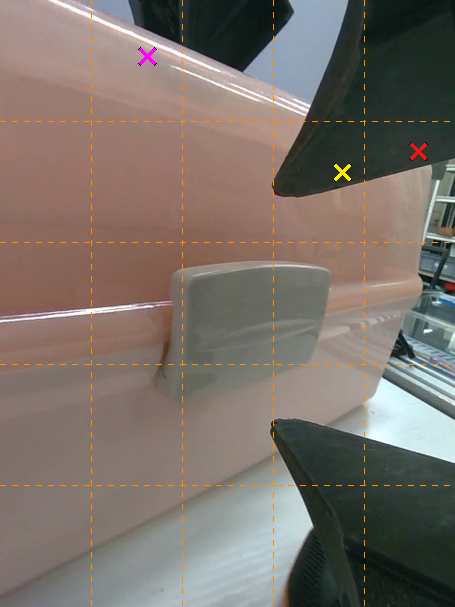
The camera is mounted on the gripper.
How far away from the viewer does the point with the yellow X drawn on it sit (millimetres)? 122 millimeters.
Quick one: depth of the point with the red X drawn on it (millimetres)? 105 millimeters.
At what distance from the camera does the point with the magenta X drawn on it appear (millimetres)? 138 millimeters.
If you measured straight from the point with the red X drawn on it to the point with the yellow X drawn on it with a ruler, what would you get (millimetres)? 24 millimeters.
